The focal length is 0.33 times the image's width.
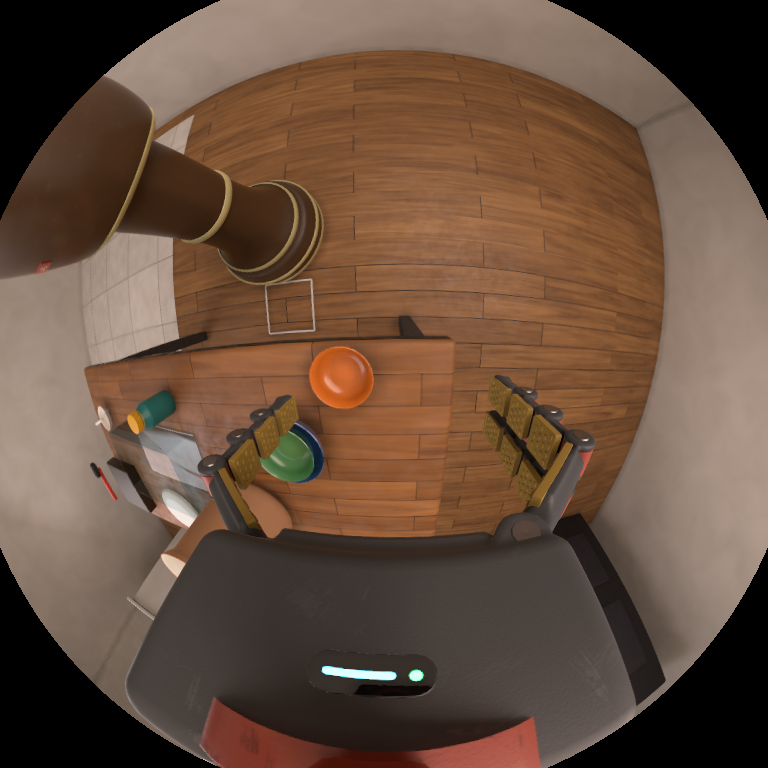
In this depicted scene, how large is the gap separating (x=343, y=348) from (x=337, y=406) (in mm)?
97

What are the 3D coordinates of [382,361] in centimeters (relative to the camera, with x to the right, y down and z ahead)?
(-0.3, -3.8, 42.3)

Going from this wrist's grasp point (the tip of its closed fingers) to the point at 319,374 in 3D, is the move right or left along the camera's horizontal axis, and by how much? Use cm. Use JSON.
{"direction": "left", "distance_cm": 11.4}

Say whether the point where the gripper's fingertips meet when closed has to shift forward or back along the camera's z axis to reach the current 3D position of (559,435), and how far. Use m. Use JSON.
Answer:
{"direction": "back", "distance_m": 0.084}

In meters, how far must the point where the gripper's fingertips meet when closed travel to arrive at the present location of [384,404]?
0.283

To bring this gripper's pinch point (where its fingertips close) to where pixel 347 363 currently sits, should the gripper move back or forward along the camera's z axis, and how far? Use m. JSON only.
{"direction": "forward", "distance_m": 0.251}

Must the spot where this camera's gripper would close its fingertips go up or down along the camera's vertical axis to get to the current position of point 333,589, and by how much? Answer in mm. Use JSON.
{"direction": "down", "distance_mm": 22}

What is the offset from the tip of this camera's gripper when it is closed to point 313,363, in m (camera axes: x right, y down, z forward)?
(-0.116, -0.048, 0.217)

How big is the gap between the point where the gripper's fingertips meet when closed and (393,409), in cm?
28.6

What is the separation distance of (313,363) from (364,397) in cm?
9.8

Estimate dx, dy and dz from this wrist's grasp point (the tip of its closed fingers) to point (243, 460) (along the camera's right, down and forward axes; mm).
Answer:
(-71, 21, -66)

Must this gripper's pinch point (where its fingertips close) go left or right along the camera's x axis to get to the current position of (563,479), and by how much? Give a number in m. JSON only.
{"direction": "right", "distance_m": 0.052}

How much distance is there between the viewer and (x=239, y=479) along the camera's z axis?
98 millimetres

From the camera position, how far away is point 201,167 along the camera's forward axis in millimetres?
361

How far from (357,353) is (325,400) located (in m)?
0.099

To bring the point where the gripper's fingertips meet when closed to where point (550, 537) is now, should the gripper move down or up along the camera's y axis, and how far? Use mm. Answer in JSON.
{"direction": "down", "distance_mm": 19}

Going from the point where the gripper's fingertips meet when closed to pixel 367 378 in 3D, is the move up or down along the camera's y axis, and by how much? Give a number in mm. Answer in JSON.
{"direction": "up", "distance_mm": 24}

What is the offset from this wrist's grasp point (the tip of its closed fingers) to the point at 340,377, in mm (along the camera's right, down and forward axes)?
(-80, -26, 260)

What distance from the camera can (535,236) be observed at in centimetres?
99.4

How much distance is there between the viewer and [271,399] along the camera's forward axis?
45.7 cm
